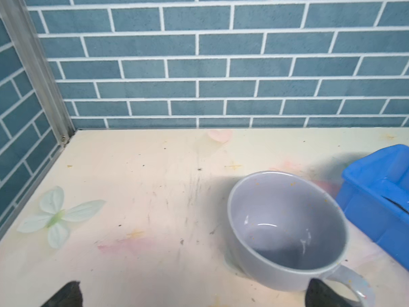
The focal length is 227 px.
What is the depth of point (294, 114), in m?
0.51
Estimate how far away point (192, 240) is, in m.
0.30
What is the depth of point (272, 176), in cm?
27.1
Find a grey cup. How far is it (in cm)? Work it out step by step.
Pixel: (262, 264)
Endpoints: (290, 291), (318, 186)
Size in the image = √((318 - 290)² + (291 - 186)²) = 109 px
Actual size ≈ 10.3 cm
Depth = focal length · actual size / size in the image = 227 · 10.3 / 109 = 21.5 cm
